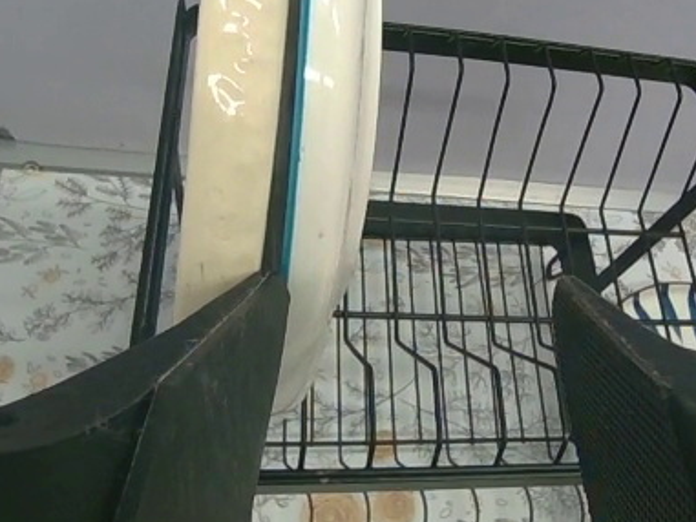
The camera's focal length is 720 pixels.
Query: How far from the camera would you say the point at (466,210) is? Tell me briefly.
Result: It's 51.4 centimetres away.
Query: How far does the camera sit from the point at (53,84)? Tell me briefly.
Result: About 51.4 centimetres.
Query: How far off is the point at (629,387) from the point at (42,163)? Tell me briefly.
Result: Straight line: 55.2 centimetres.
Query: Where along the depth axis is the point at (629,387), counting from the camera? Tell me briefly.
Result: About 9.2 centimetres.
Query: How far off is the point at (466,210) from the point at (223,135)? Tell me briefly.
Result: Straight line: 39.7 centimetres.
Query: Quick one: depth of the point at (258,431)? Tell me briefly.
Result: About 13.2 centimetres.
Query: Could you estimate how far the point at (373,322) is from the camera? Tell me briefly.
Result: The point at (373,322) sits about 52.8 centimetres away.
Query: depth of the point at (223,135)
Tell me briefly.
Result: That's 13.2 centimetres.
